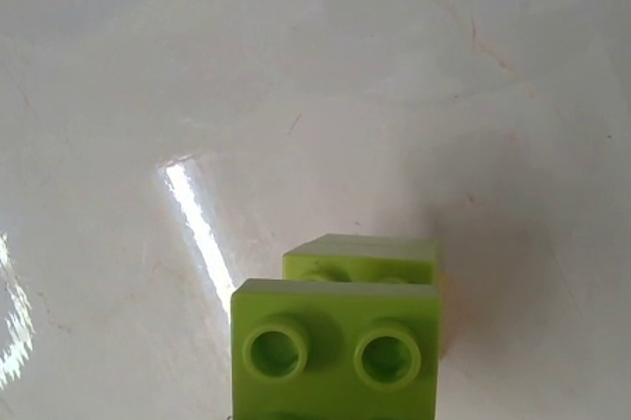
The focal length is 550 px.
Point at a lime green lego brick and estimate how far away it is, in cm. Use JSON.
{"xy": [332, 257], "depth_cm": 12.1}
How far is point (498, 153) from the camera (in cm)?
17.4
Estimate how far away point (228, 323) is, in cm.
20.9
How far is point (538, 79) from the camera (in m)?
0.167
